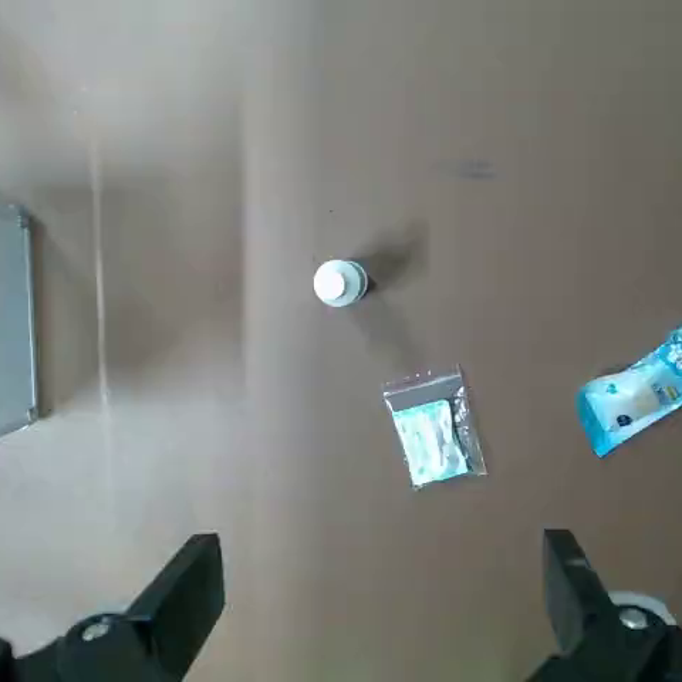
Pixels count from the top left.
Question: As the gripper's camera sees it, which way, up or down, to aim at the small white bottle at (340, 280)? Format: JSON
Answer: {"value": "up"}

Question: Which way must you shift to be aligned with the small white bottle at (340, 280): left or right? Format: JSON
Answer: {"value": "left"}

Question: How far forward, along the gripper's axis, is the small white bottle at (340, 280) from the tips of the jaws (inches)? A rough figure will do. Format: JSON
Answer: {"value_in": 14}

